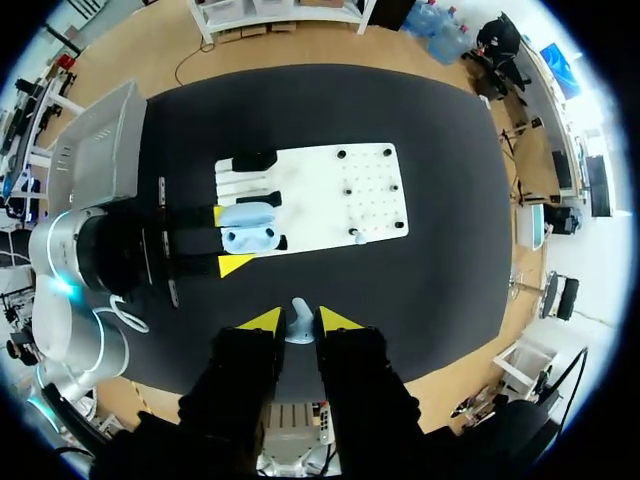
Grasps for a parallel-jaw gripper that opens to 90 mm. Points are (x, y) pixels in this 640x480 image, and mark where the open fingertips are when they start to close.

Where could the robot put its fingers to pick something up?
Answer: [[255, 150], [256, 180]]

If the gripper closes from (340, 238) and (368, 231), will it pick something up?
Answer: Yes

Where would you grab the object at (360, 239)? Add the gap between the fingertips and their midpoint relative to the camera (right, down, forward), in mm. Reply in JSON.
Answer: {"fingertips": [[344, 235], [366, 234]], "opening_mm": 35, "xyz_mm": [72, 3, 310]}

